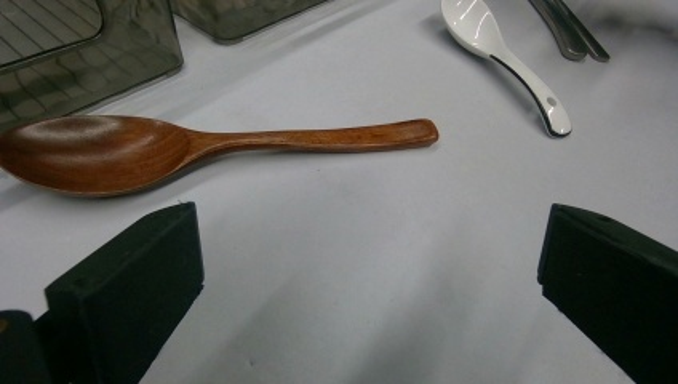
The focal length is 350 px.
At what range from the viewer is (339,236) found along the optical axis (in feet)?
0.463

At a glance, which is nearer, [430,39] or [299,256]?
[299,256]

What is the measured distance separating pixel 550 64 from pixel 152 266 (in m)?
0.284

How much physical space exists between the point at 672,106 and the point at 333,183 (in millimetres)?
247

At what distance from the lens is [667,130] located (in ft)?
0.710

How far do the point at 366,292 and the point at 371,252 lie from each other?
0.055ft

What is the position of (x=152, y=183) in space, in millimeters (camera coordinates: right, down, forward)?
(-74, -3, 137)

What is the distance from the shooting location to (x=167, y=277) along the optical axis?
0.070 meters

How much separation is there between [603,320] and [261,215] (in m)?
0.113

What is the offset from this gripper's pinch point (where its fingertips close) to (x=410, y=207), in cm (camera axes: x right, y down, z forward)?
(2.2, 0.0, 4.2)

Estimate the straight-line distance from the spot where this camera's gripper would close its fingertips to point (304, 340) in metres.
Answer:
0.048

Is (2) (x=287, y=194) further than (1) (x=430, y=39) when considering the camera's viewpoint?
No

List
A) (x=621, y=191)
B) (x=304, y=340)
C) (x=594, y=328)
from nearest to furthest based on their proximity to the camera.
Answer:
(x=594, y=328)
(x=304, y=340)
(x=621, y=191)

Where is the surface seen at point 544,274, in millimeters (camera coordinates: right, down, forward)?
(49, 20, 81)

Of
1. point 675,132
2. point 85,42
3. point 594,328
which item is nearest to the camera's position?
point 594,328

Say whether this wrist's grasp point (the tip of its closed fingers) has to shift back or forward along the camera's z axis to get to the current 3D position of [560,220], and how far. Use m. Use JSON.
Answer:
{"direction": "back", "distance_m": 0.038}

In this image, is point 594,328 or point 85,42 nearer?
point 594,328

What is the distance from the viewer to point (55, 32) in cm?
13.8

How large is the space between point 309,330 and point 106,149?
10.4 cm

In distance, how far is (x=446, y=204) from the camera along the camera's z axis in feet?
0.518

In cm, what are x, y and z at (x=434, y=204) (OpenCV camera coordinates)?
(4.4, 0.6, 15.7)

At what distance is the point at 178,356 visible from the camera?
10.8 cm

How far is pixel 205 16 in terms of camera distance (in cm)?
20.4

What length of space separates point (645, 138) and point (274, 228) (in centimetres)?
22.8

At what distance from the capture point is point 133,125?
14.3 centimetres

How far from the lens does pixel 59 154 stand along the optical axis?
12.8cm

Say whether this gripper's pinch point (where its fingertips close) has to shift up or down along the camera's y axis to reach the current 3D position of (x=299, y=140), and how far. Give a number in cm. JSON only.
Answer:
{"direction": "up", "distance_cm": 3.0}
